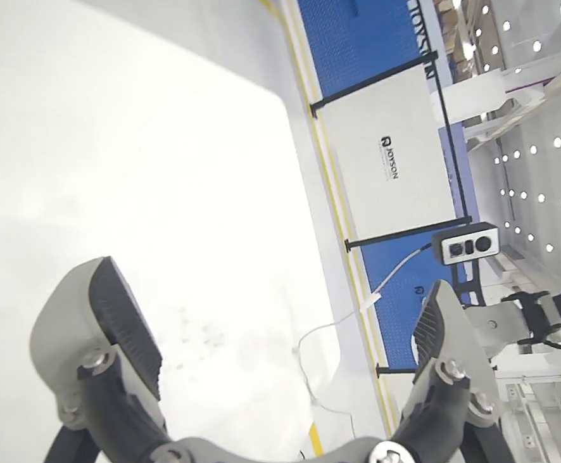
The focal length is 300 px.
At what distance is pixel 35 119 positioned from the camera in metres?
0.217

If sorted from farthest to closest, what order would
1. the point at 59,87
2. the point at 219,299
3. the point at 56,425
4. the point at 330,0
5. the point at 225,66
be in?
the point at 330,0
the point at 225,66
the point at 219,299
the point at 59,87
the point at 56,425

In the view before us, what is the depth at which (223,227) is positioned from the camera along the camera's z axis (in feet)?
1.257

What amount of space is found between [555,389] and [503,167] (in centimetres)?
441.4

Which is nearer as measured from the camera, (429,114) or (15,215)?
(15,215)

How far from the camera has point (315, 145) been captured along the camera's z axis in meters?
3.023

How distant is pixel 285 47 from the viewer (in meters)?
2.861

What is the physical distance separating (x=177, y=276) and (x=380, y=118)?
3.031m

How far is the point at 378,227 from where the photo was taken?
10.304ft

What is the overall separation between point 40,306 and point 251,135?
1.236 ft

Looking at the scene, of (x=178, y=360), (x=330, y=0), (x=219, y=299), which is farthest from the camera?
(x=330, y=0)

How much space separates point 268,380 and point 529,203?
784.3cm

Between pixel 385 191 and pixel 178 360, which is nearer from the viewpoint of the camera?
pixel 178 360

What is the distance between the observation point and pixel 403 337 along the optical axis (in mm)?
3152

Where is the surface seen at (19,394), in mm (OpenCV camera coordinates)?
(-159, 97, 168)

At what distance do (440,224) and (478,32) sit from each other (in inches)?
250.05

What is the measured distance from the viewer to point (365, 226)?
3.214 meters

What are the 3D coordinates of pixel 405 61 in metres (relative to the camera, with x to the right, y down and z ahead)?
(1.094, -1.484, 2.752)

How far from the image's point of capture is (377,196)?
308.1cm

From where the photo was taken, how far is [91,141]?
252 millimetres

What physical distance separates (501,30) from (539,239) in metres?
4.537

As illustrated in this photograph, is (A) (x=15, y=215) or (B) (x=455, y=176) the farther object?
(B) (x=455, y=176)

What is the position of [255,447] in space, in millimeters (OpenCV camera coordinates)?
(-32, 272, 349)
